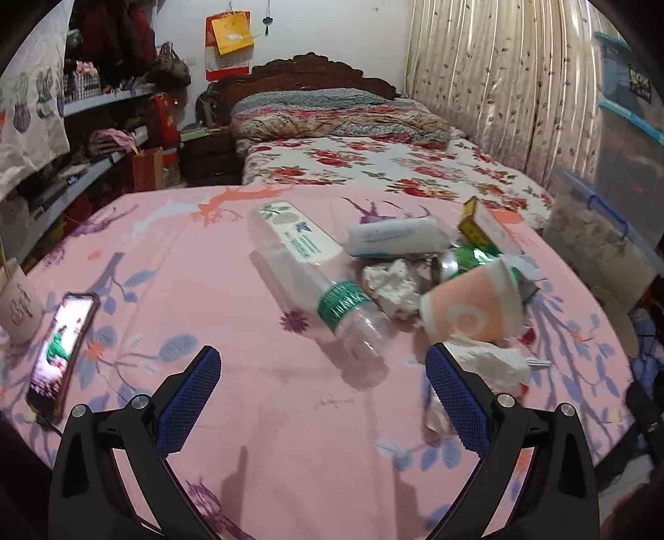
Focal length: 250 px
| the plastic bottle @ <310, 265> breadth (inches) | 2.6 |
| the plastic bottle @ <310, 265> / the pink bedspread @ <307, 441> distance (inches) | 5.6 |
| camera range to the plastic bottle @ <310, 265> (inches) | 8.4 |
